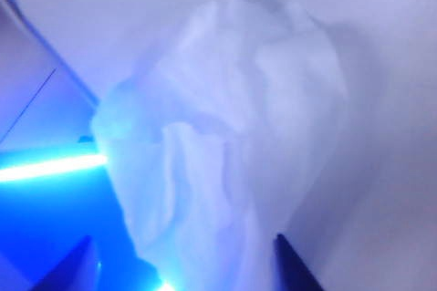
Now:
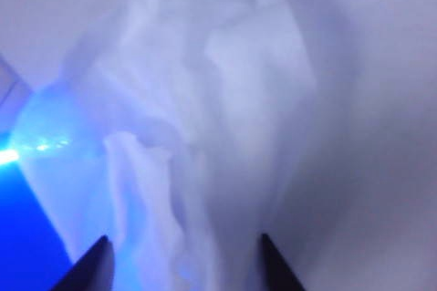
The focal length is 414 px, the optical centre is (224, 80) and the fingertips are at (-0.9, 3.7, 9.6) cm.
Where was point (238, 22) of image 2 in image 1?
[277, 41]
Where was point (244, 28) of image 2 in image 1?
[282, 46]
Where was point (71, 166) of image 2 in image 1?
[134, 148]
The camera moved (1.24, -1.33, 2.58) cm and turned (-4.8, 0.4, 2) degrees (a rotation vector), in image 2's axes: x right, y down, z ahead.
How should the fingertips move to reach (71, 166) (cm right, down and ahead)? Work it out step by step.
Match in image 1: (134, 148)
Lens distortion: small
Without the rotation = (134, 148) rotated by (4.8, -0.4, -2) degrees = (134, 116)
Parallax in x = 134 − 71 = 63 px
Pixels from centre = 134 − 224 = -90 px
Depth = (focal length × move right − pixels from centre × move ahead) / parallax = (414 × 1.24 − (-90) × 2.58) / 63 = (513.36 − (-232.2)) / 63 = 745.56 / 63 = 11.8 cm
Right of the camera = (x − centre x) × depth / focal length = (71 − 224) × 11.8 / 414 = -4.4 cm
Down from the camera = (y − centre y) × depth / focal length = (166 − 80) × 11.8 / 414 = 2.5 cm
Offset = (right, down, depth) − fingertips = (-4.4, 2.5, 11.8) − (-0.9, 3.7, 9.6) = (-3.5, -1.2, 2.2) cm
Would the fingertips close on that exact spot? no
